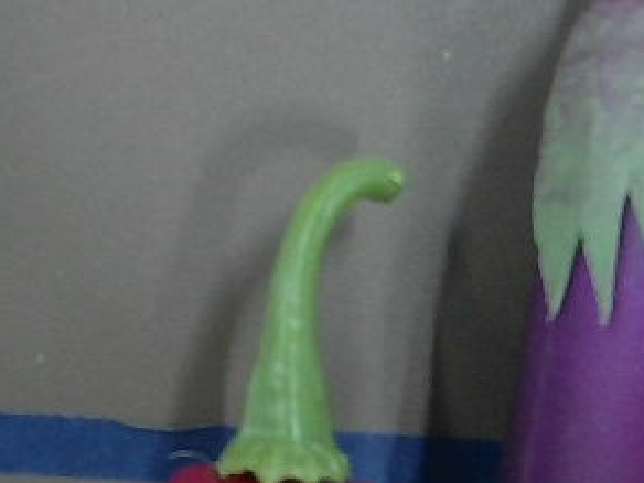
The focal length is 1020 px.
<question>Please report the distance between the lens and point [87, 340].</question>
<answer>7.3 inches</answer>
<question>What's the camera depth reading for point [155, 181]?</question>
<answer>7.4 inches</answer>
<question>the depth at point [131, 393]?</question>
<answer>7.3 inches</answer>
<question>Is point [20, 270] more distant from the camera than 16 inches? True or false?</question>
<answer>false</answer>
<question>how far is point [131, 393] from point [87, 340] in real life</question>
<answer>0.5 inches</answer>
